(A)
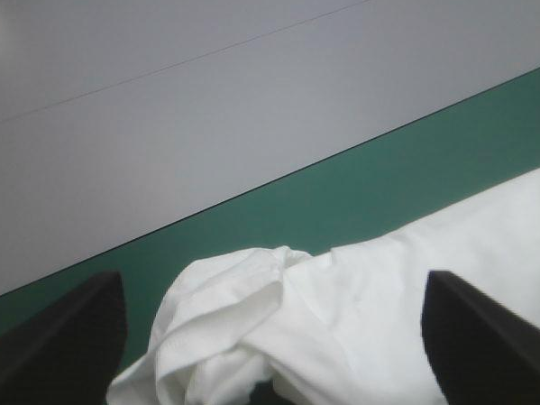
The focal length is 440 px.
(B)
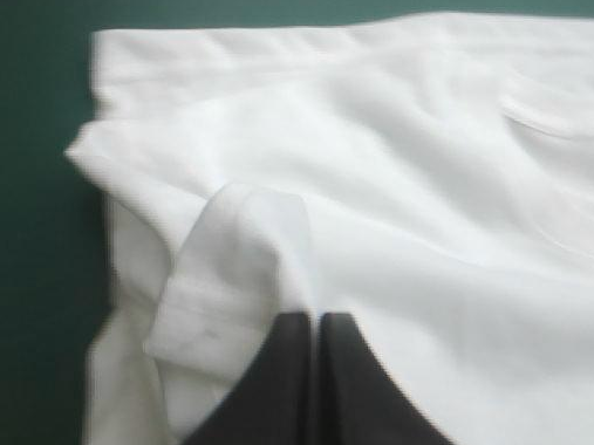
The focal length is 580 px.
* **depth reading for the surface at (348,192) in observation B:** 10.2 inches
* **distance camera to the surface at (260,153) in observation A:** 17.4 inches
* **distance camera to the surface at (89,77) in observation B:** 9.9 inches
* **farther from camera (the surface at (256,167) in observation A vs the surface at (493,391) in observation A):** The surface at (256,167) in observation A
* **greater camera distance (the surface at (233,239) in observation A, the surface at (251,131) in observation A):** The surface at (251,131) in observation A
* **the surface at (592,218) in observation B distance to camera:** 11.2 inches
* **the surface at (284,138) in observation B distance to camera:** 10.2 inches
